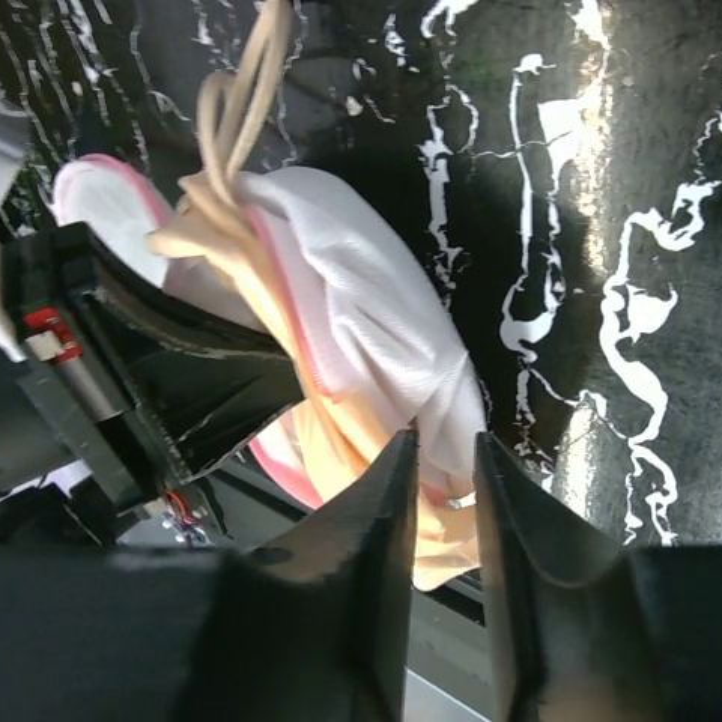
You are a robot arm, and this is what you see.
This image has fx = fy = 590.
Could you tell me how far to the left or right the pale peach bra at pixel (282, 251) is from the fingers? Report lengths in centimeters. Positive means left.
5.2
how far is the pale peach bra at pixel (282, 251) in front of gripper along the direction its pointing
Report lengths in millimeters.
69
